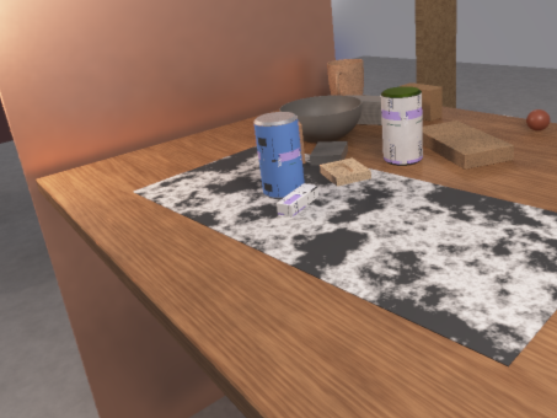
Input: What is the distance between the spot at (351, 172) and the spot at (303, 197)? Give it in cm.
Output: approx. 13.1 cm
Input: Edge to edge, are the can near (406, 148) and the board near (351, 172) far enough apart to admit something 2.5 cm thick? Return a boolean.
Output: true
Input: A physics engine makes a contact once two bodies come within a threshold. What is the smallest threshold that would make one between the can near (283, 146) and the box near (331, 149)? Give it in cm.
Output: approx. 8.3 cm
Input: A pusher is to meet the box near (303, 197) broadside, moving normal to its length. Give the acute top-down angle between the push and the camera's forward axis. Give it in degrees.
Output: approx. 56°
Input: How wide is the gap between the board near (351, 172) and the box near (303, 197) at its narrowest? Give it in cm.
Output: approx. 4.5 cm
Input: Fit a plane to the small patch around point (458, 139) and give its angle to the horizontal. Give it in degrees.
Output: approx. 0°
